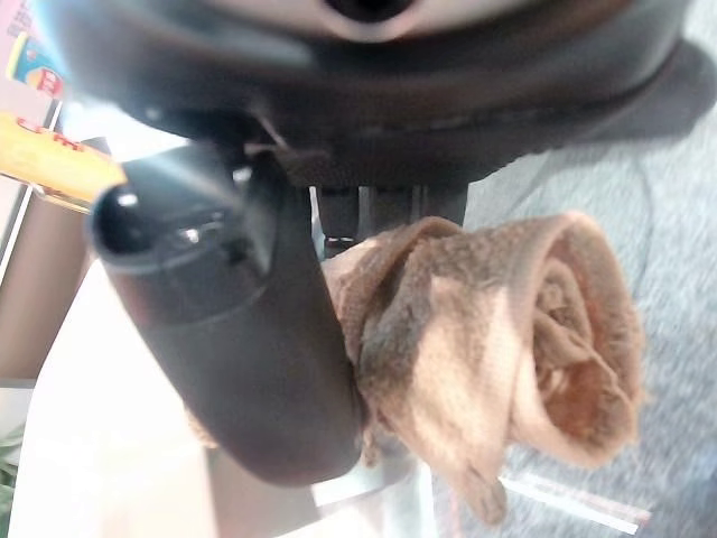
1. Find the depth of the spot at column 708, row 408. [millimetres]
325 millimetres
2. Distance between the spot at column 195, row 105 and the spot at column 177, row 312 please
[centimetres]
3.1 centimetres
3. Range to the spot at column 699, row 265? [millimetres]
352 millimetres
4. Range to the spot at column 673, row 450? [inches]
13.2 inches
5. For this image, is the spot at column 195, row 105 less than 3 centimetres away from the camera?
no
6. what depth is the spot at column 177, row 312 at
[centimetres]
5.3 centimetres
